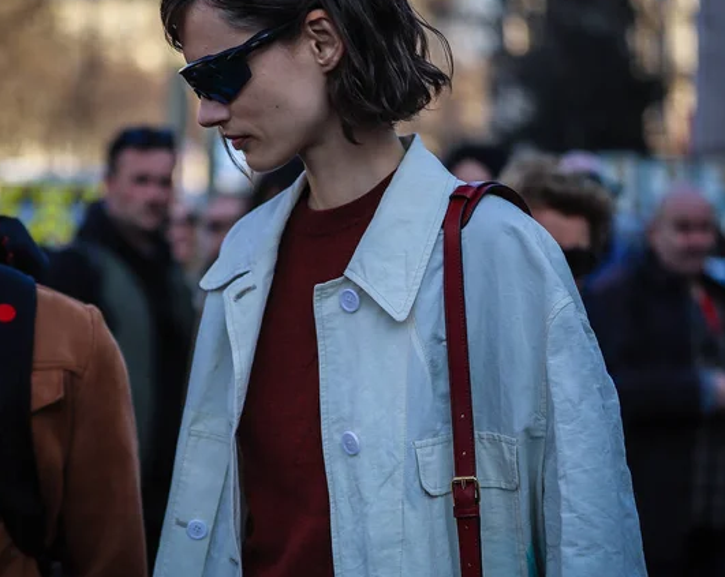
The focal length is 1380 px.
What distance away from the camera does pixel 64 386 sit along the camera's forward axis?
2683 millimetres

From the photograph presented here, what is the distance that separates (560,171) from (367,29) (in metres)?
1.69

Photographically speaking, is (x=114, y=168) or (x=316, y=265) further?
(x=114, y=168)

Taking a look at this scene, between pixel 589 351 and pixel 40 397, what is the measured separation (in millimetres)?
1046

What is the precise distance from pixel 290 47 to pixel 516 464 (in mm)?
842

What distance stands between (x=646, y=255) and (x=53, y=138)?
32490mm

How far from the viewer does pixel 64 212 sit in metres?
16.8

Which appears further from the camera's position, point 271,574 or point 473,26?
point 473,26

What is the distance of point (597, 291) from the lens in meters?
5.80

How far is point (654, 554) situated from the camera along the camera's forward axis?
18.3 feet

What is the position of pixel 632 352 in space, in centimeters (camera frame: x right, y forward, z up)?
(112, 575, -27)

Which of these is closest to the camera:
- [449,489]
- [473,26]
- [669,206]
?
[449,489]

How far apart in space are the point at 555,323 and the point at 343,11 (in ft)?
2.21

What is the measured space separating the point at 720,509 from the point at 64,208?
12221mm

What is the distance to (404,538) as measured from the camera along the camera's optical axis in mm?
2329

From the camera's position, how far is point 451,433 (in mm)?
2355

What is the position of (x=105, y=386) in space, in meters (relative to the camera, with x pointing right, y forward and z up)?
(-0.52, 2.79, -0.20)

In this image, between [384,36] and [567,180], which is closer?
[384,36]

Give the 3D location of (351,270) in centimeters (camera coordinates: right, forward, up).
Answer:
(-2, 248, 3)

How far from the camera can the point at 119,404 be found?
2815mm

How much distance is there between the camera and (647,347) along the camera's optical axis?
576 cm

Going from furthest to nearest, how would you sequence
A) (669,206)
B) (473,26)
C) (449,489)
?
(473,26)
(669,206)
(449,489)

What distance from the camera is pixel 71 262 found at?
5469mm
